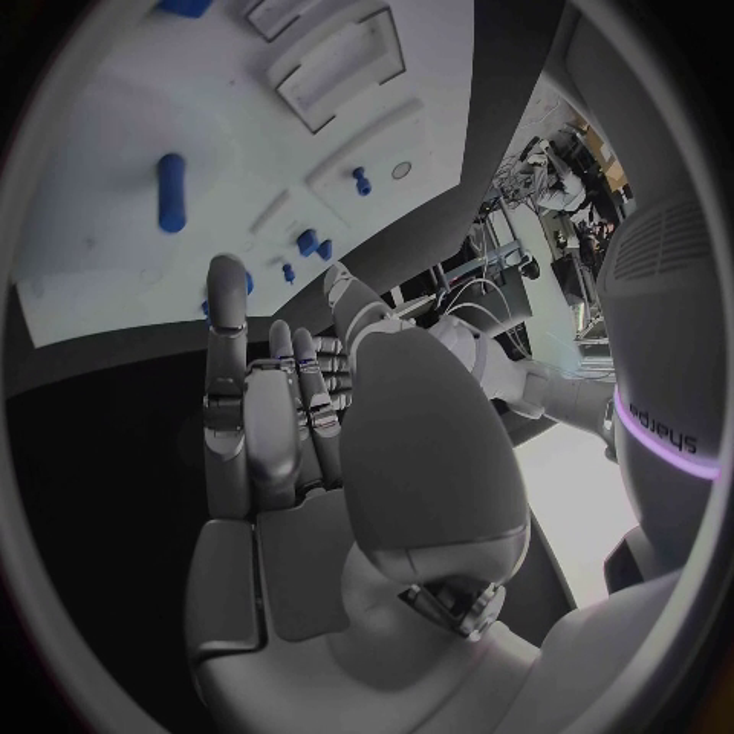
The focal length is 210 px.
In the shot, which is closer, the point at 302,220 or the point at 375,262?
the point at 302,220

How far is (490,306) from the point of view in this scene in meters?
1.294

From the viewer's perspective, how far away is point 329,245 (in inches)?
9.43

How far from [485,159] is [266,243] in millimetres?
301

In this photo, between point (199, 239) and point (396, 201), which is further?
point (396, 201)

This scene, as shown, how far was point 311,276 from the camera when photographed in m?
0.320

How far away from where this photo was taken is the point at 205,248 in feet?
0.462

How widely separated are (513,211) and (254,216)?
3389 millimetres

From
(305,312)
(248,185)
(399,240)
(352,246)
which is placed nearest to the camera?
(248,185)

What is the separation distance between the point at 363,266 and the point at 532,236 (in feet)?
10.503

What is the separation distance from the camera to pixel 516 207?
2063 millimetres

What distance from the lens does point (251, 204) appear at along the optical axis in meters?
0.134

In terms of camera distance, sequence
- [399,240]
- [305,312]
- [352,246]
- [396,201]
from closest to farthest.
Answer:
[396,201], [352,246], [399,240], [305,312]

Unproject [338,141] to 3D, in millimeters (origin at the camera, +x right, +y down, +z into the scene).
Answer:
(-17, -136, 120)

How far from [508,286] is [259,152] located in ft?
5.490

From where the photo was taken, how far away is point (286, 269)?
0.764ft

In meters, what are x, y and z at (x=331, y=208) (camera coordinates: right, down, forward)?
(-0.032, -0.130, 0.189)

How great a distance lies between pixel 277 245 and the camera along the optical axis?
0.666 ft

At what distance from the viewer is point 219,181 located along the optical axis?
0.096 metres

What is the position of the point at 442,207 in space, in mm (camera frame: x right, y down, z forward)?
(139, -218, 298)

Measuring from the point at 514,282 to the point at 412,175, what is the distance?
1.538 meters

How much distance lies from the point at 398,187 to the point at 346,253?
125 mm
